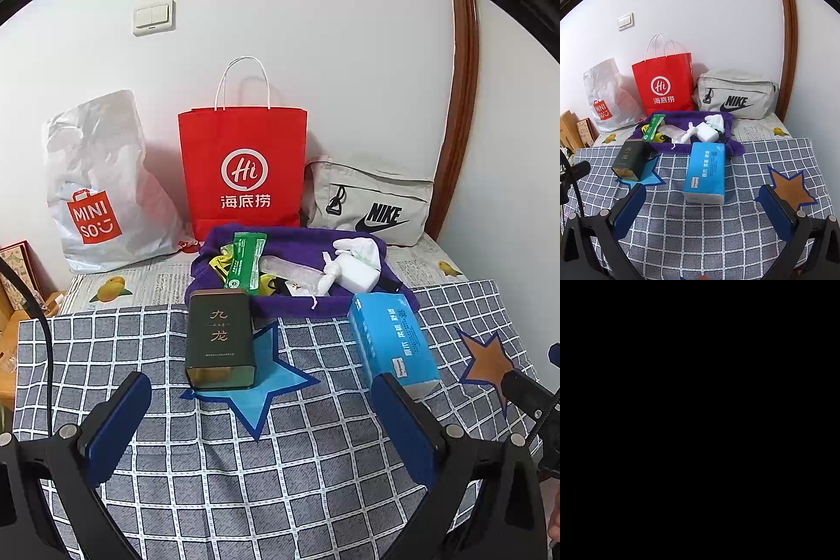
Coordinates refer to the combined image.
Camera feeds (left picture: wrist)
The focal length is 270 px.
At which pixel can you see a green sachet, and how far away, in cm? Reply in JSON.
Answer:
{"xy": [246, 261], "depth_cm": 42.0}

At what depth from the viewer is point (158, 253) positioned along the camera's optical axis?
474mm

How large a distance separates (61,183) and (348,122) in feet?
2.077

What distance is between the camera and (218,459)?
9.22 inches

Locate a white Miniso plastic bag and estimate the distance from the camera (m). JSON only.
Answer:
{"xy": [98, 190], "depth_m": 0.328}

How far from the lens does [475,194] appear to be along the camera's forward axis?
60.3 centimetres

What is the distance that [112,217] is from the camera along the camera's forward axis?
0.366 meters

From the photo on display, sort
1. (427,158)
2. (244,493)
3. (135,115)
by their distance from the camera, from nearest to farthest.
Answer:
(244,493) < (135,115) < (427,158)

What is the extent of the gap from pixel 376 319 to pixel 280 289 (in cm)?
16.9

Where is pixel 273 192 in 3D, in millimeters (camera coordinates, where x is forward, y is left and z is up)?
(499, 10, 172)

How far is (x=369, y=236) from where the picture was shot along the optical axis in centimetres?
55.4

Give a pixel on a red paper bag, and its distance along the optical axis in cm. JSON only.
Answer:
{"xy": [244, 168], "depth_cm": 45.9}

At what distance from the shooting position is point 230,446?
0.819ft

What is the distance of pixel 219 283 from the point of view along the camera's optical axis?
15.68 inches

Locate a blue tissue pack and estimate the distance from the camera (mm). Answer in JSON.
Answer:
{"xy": [392, 341], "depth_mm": 314}

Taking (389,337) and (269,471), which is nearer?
(269,471)

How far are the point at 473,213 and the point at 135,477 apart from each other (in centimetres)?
96.0

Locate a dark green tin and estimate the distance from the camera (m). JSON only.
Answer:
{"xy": [220, 341], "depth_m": 0.290}

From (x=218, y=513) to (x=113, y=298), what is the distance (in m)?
0.381

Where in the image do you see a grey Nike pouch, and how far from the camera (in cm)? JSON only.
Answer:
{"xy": [369, 203], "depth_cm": 53.5}

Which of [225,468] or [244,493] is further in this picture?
[225,468]

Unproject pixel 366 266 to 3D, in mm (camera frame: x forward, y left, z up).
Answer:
(446, -151, 24)

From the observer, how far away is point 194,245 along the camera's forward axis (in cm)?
53.6
